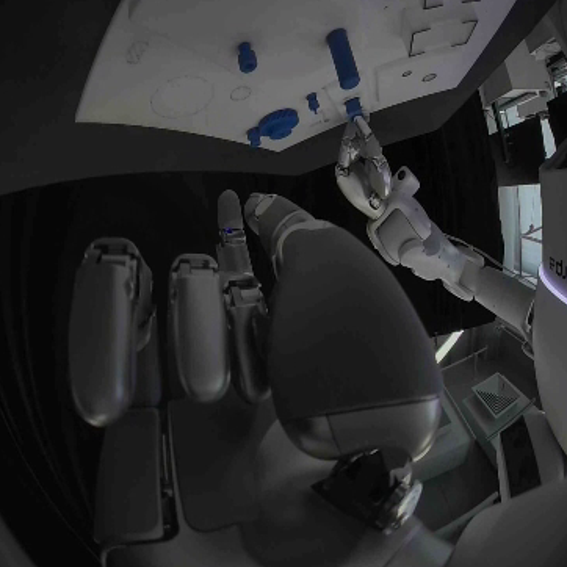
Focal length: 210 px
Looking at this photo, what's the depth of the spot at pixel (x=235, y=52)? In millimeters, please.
It's 109mm away.
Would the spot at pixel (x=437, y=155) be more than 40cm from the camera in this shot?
yes
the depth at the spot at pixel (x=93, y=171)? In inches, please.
Around 7.4in.
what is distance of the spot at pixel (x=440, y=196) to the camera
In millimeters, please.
Approximately 1139mm.
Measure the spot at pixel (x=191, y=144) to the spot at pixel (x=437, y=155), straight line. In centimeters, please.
148.2cm
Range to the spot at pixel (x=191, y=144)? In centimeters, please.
It's roughly 25.6cm from the lens.
